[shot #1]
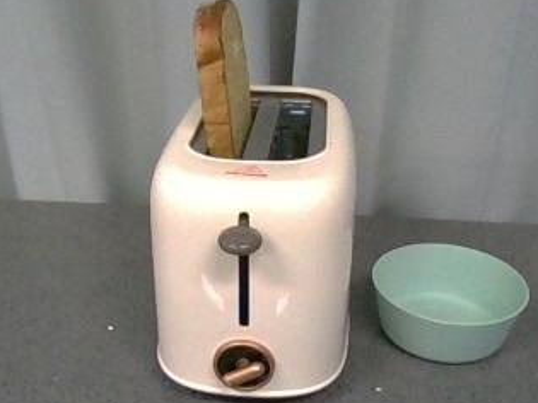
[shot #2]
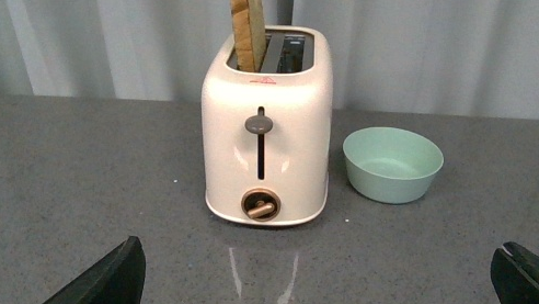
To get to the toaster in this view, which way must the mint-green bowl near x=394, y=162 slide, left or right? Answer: left
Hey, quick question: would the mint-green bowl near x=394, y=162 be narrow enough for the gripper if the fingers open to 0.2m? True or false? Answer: true
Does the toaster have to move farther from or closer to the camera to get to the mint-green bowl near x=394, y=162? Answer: farther
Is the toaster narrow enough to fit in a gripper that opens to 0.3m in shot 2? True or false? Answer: true
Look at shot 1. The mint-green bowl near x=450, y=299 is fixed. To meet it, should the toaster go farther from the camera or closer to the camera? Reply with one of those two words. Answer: farther
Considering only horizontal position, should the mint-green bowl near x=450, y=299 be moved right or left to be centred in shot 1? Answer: left
